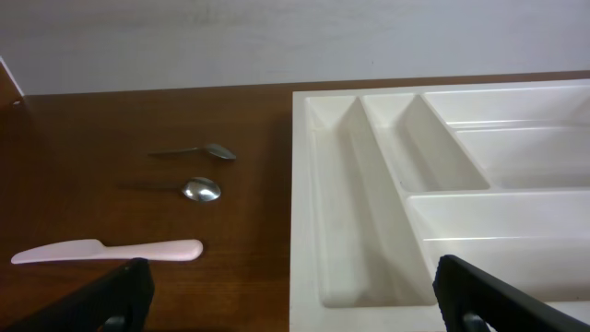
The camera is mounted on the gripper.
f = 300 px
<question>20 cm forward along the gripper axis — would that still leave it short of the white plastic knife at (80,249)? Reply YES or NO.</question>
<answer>NO.</answer>
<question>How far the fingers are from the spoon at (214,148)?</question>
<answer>32.3 cm.</answer>
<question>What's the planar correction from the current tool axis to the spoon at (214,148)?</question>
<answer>Left: 10.7 cm, down: 8.0 cm.</answer>
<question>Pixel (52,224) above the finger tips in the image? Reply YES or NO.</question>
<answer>YES.</answer>
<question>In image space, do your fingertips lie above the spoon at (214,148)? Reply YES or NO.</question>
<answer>NO.</answer>
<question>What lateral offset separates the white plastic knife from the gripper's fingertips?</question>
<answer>Left: 20.2 cm.</answer>
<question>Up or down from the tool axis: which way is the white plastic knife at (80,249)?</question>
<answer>Down.</answer>
